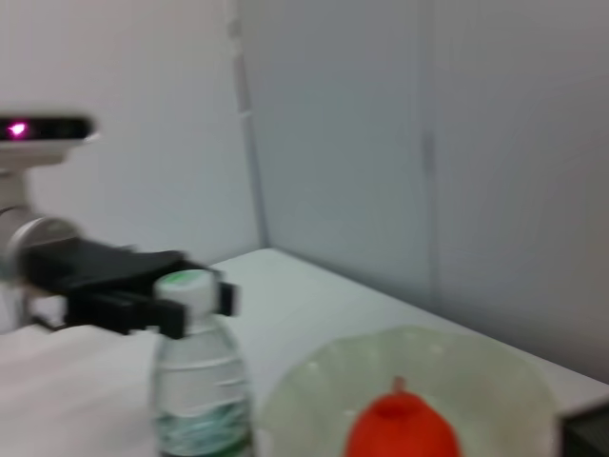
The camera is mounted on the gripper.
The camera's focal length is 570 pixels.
Operator: how much further back is the spot at 212,169 compared to the spot at 397,204
Reply in plain English.
Robot: 20.4 centimeters.
Operator: depth from camera for the plate at 476,363
Reply in plain English.
Robot: Depth: 49.9 centimeters.
Operator: From the camera, how far is the spot at 528,241? Reply in plain English.
Robot: 58.3 centimeters from the camera.
Operator: Out of the spot at 121,24 and the spot at 125,313, which is closer in? Reply in plain English.
Robot: The spot at 125,313, it seems.
